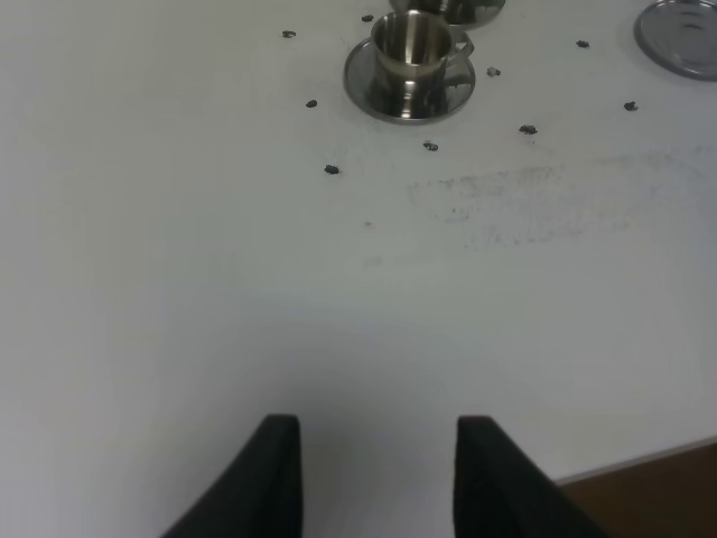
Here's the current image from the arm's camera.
The camera depth at the spot at pixel 280,206 is 0.419 meters.
For the spot at pixel 485,430 versus the spot at pixel 84,393, closer to the camera is the spot at pixel 485,430.
In this image, the depth of the spot at pixel 129,487 is roughly 0.319 meters.
In camera coordinates, the spot at pixel 392,137 has a depth of 0.457 meters.
